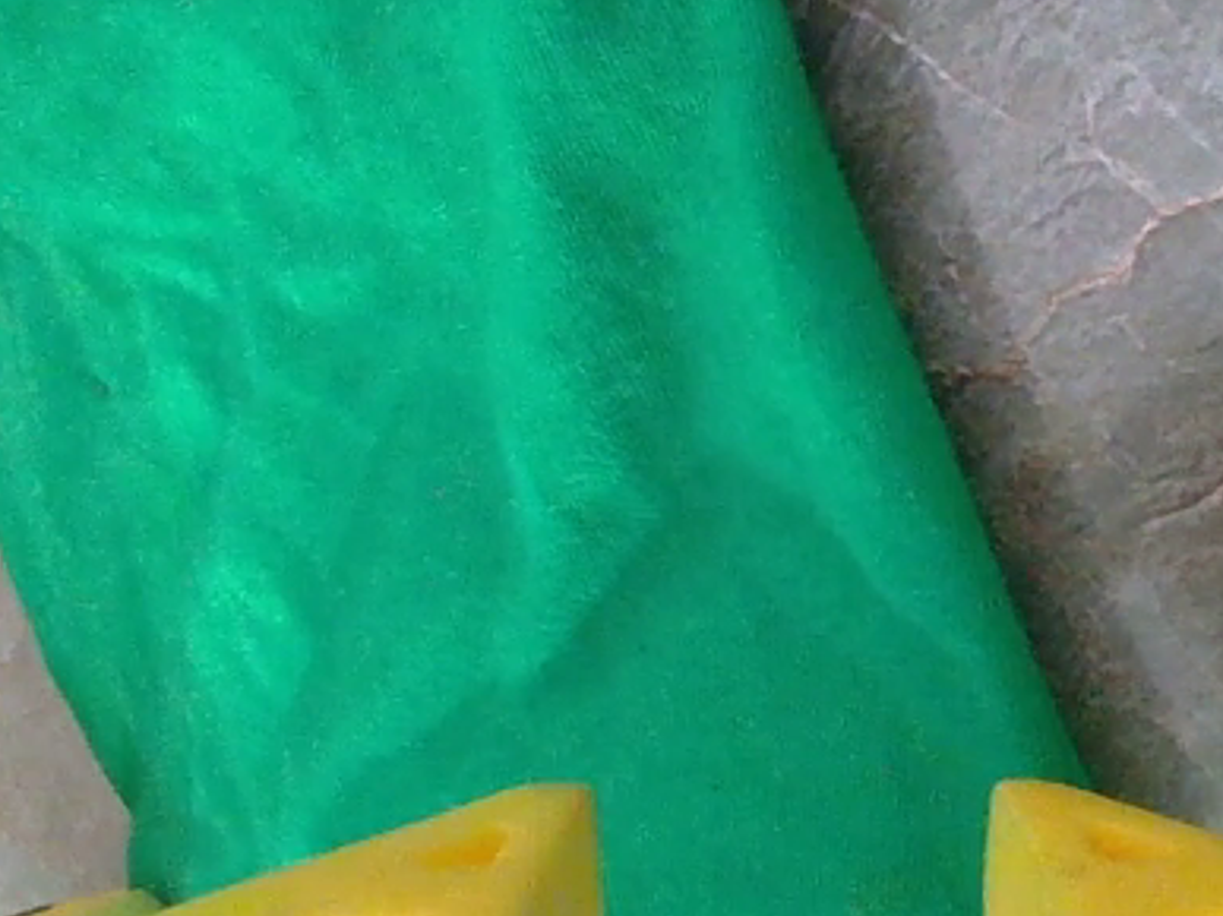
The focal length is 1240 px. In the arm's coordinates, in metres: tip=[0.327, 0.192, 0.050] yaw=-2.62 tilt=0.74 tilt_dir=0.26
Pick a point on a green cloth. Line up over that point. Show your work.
Green cloth: pixel (336, 165)
Going straight down, the gripper lands at: (985, 700)
Error right in the picture ≈ -0.091 m
Error up in the picture ≈ 0.043 m
Picture right, in the arm's axes = (cos(yaw), sin(yaw)) = (cos(-2.62), sin(-2.62)) = (-0.867, -0.498)
Picture up, in the arm's axes = (-sin(yaw), cos(yaw)) = (0.498, -0.867)
Move = error right × picture right + error up × picture up = -0.091 × (-0.867, -0.498) + 0.043 × (0.498, -0.867) = (0.100, 0.008) m
Target = tip + move = (0.327, 0.192) + (0.100, 0.008) = (0.427, 0.200) m
Distance to move = √(0.100² + 0.008²) = 0.100 m
Already lined up (within 0.02 m)? 0.100 ≥ 0.02, so no
